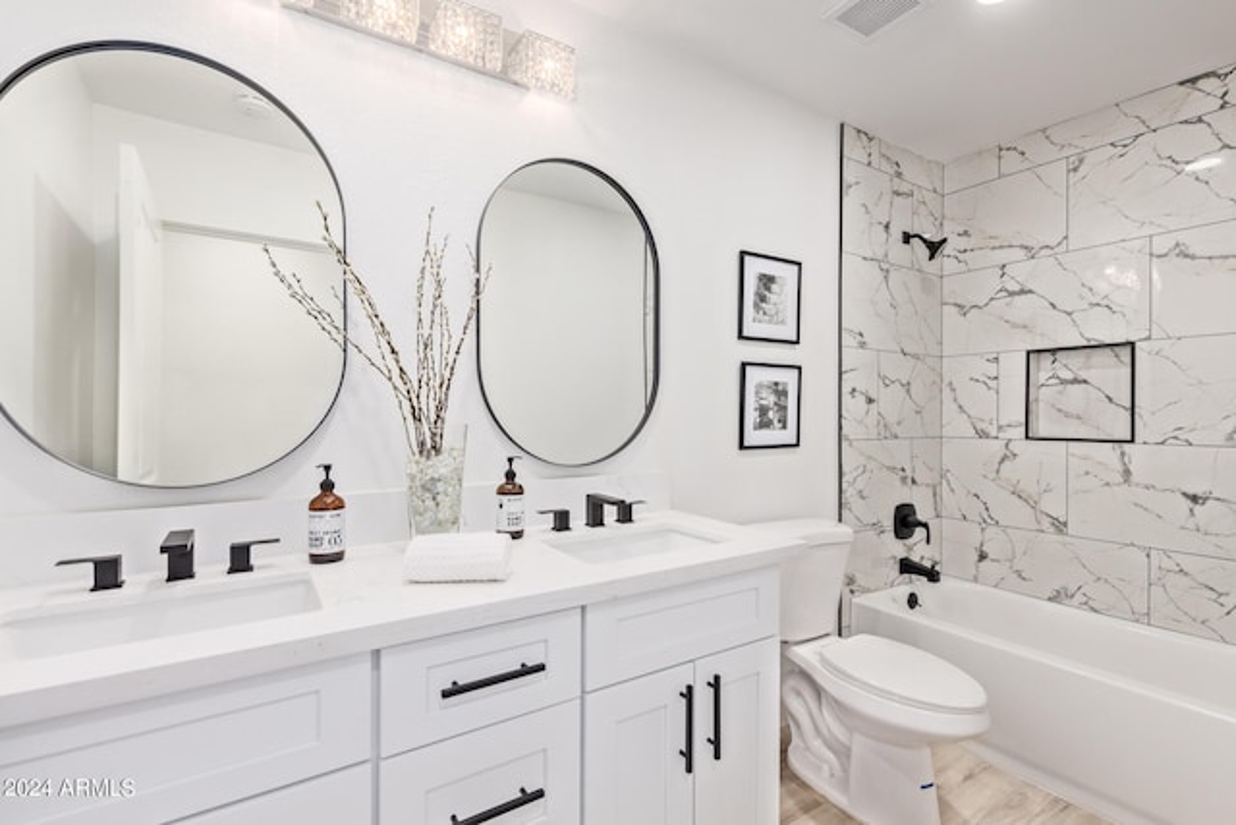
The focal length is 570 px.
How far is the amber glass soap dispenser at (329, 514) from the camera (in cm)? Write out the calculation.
Edges: (326, 464), (326, 563)
Actual size: about 21.8 cm
Size in the image = 563 - 464 = 99 px
Depth = focal length * actual size / size in the image = 570 * 21.8 / 99 = 125.5 cm
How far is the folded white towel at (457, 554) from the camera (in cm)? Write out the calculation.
Edges: (403, 557), (511, 557)
Actual size: about 20.8 cm
Size in the image = 511 - 403 = 108 px
Depth = focal length * actual size / size in the image = 570 * 20.8 / 108 = 109.8 cm
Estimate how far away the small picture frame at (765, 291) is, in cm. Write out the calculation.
Edges: (769, 255), (769, 343)
Actual size: about 34.5 cm
Size in the image = 343 - 255 = 88 px
Depth = focal length * actual size / size in the image = 570 * 34.5 / 88 = 223.5 cm
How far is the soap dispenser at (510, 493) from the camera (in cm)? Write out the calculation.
Edges: (510, 455), (512, 539)
Actual size: about 22.0 cm
Size in the image = sqrt((512 - 510)^2 + (539 - 455)^2) = 84 px
Depth = focal length * actual size / size in the image = 570 * 22.0 / 84 = 149.3 cm
